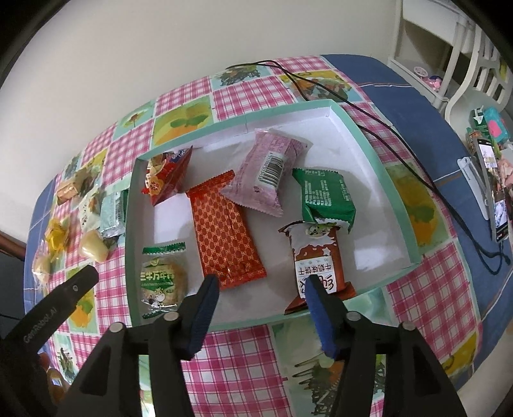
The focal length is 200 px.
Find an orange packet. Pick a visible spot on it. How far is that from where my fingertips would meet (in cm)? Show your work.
Where the fingertips would meet: at (261, 280), depth ≈ 12.9 cm
Orange packet: at (224, 231), depth ≈ 19.0 cm
Forward = object depth − fingertip depth = 19.0 − 12.9 = 6.1 cm
Right of the fingertips ≈ -3.5 cm
Down from the fingertips ≈ -3.1 cm
Straight-line distance = √(forward² + right² + down²) = √(6.1² + (-3.5)² + (-3.1)²) = 7.7 cm
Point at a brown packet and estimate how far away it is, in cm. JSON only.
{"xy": [316, 257], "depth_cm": 15.5}
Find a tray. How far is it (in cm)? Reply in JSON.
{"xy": [398, 199], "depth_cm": 15.7}
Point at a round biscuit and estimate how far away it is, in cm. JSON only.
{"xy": [163, 279], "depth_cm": 17.2}
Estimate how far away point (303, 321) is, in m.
0.16
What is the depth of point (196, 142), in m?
0.24
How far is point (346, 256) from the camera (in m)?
0.17
